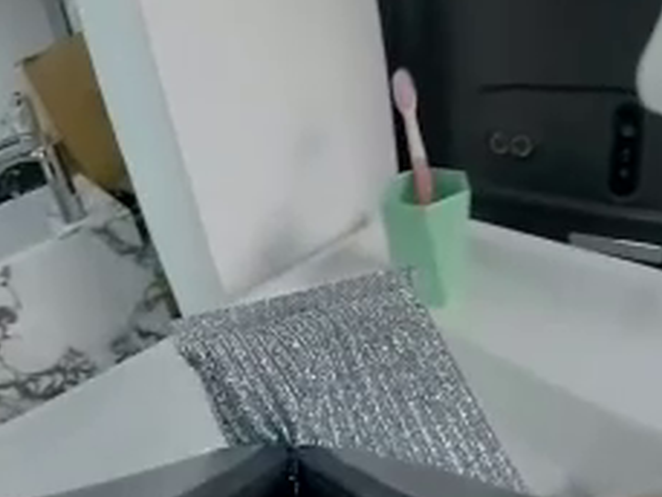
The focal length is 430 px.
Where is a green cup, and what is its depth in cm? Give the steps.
Location: (423, 238)
Opposite edges: (388, 238), (466, 238)
Size in the image = 466 - 388 = 78 px
Physical size: about 5.7 cm
Distance from the camera = focal length * physical size / size in the image = 430 * 5.7 / 78 = 31.4 cm
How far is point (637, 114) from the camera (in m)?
0.338
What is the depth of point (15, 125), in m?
1.724
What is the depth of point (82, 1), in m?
0.417
